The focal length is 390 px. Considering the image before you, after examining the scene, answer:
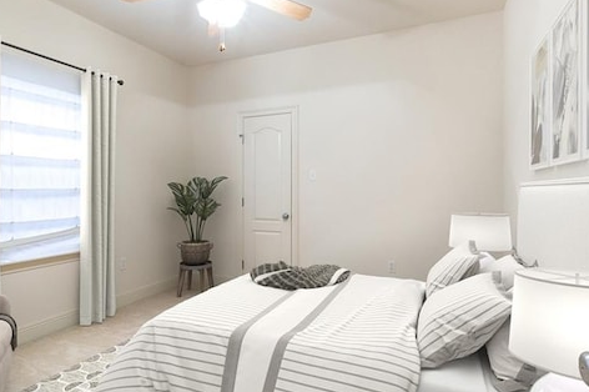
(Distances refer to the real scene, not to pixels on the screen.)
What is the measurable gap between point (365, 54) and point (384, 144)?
3.19ft

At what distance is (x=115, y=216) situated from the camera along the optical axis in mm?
3910

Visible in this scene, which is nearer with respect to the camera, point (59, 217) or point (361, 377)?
point (361, 377)

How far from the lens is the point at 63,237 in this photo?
338 centimetres

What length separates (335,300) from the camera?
2.31m

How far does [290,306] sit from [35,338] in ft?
7.73

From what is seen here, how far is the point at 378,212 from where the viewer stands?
4101 millimetres

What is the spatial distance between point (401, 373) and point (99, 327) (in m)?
2.93

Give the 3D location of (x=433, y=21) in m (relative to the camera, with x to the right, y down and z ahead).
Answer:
(1.33, -1.67, 3.82)

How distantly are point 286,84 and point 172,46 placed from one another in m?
1.33

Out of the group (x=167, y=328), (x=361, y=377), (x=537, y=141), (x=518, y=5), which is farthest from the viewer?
(x=518, y=5)

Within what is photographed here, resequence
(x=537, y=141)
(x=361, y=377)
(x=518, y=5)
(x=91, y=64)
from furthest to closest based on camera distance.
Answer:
(x=91, y=64), (x=518, y=5), (x=537, y=141), (x=361, y=377)

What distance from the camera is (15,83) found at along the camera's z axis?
2.98m

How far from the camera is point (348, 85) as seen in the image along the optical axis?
13.8ft

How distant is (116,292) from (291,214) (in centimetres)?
206

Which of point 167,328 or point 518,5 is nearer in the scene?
point 167,328

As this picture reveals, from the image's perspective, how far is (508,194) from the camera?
3.35m

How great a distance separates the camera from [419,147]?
155 inches

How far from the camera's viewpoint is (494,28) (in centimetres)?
365

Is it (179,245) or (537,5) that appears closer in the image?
(537,5)

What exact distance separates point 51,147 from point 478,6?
395 centimetres

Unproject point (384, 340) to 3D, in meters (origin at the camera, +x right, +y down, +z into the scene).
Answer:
(0.38, 0.61, 1.64)

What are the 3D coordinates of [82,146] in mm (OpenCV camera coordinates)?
(-1941, -451, 3461)
